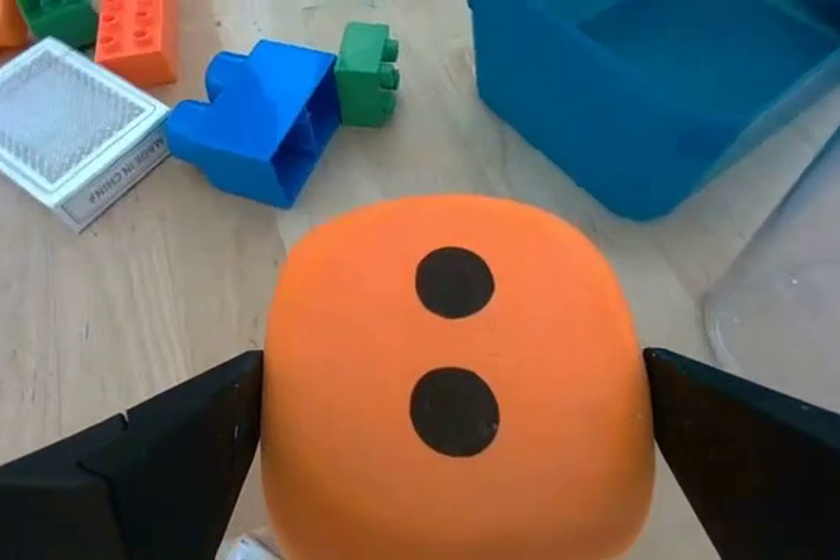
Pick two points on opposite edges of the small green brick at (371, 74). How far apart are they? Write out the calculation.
Real size ≈ 2.8 cm
Edges: (336, 74), (399, 74)
Size in the image = 399 − 336 = 63 px
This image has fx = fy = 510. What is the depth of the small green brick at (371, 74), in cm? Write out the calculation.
Distance from the camera = focal length × real size / size in the image = 510 × 2.8 / 63 = 22.7 cm
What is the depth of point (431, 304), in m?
0.099
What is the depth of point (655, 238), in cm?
20.5
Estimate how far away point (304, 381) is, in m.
0.094
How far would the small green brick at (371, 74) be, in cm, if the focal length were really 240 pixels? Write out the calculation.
Distance from the camera = focal length × real size / size in the image = 240 × 2.8 / 63 = 10.7 cm
